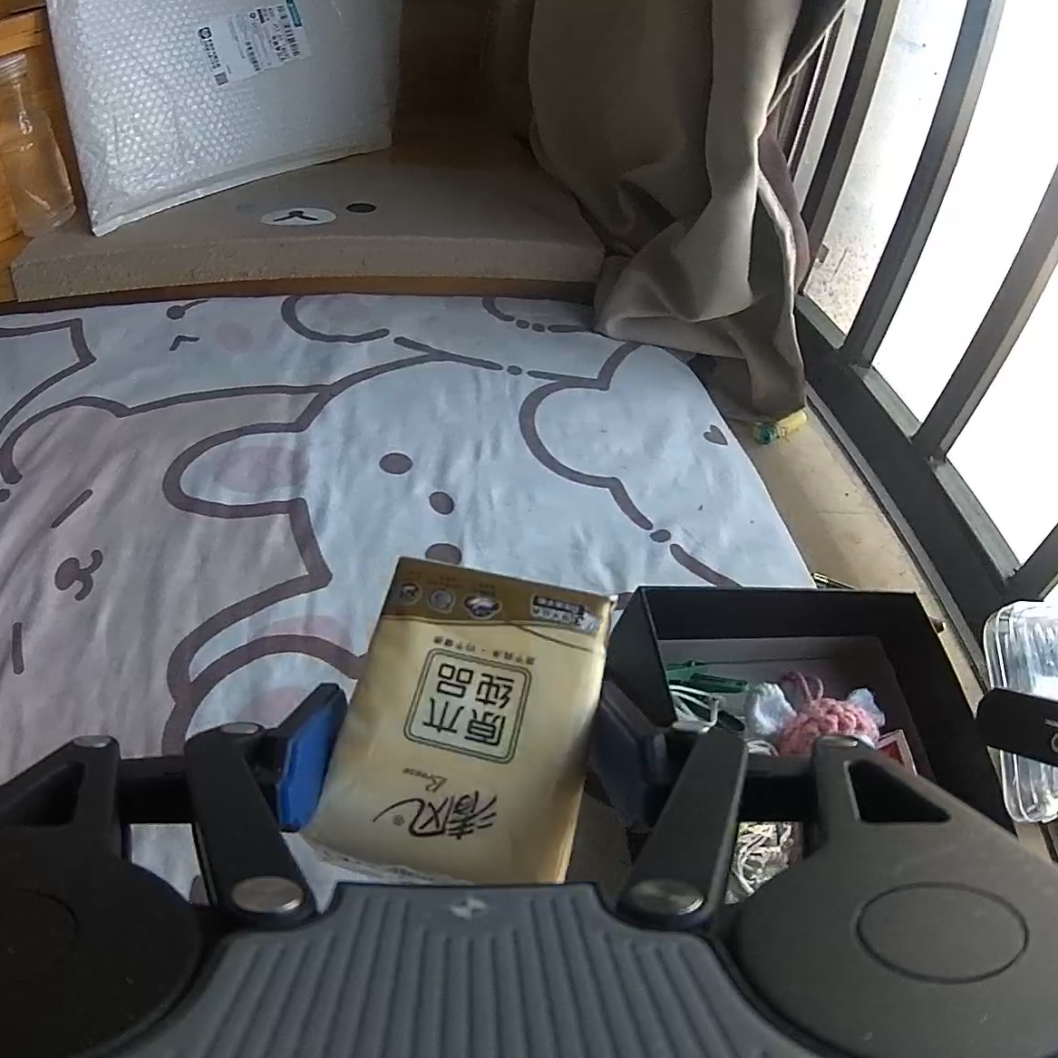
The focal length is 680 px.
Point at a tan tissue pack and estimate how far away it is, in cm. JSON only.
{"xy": [455, 773], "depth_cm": 12.4}
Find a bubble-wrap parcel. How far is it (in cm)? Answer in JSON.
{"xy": [218, 53], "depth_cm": 50.4}
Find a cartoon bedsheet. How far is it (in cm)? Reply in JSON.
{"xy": [138, 523], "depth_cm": 37.6}
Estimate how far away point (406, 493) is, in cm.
42.1
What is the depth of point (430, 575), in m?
0.149
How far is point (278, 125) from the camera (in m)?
0.596
